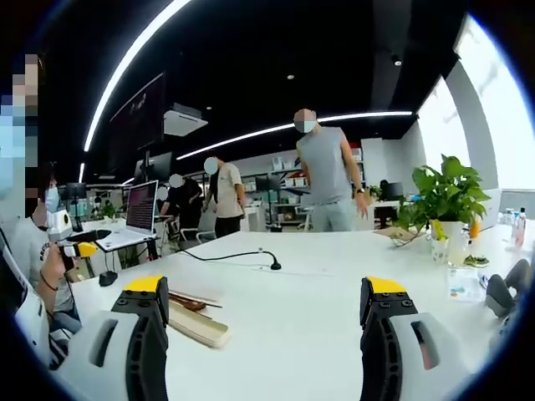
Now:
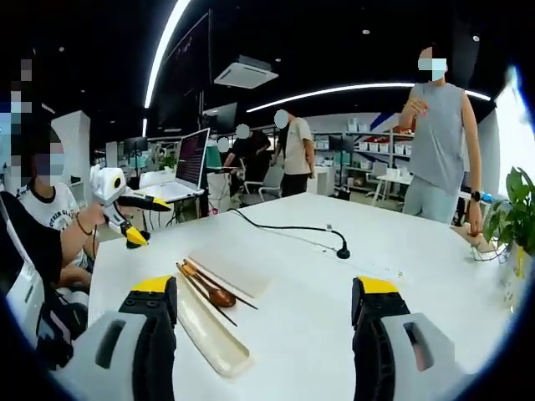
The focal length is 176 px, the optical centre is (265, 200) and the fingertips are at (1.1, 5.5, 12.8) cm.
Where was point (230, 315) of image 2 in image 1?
[204, 314]
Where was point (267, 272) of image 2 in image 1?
[220, 288]
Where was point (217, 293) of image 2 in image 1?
[190, 302]
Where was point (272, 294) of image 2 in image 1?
[228, 299]
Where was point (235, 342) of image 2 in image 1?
[214, 327]
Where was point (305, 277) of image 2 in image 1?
[249, 285]
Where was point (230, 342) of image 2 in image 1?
[210, 328]
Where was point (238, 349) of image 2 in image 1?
[218, 330]
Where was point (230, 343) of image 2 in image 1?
[210, 328]
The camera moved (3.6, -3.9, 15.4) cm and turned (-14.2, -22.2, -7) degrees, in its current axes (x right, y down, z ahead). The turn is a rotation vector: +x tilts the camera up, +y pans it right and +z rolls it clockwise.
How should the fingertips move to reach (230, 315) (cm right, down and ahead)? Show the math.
Same point in image 1: (204, 314)
Lens distortion: large, but it mostly cancels out here
Corrected for the turn = (204, 314) rotated by (14.2, 22.2, 7) degrees = (269, 252)
Disparity in y = 252 - 315 = -63 px
Pixels from centre = 252 - 200 = 52 px
Depth = (focal length * move down - pixels from centre * move ahead) / disparity = (176 * (-3.9) - 52 * 15.4) / (-63) = (-686.4 - 800.8) / (-63) = -1487.2 / (-63) = 23.6 cm
Right of the camera: about -5.7 cm
Down from the camera: about 18.7 cm
Offset = (right, down, depth) - fingertips = (-5.7, 18.7, 23.6) - (1.1, 5.5, 12.8) = (-6.8, 13.2, 10.8) cm
Between the fingers? no
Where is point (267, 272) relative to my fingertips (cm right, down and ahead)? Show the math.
Same point in image 1: (220, 288)
Lens distortion: too large to triangulate
Depth: about 36.9 cm
Right of the camera: about 0.5 cm
Down from the camera: about 16.2 cm
Offset = (right, down, depth) - fingertips = (0.5, 16.2, 36.9) - (1.1, 5.5, 12.8) = (-0.6, 10.7, 24.1) cm
Between the fingers? no
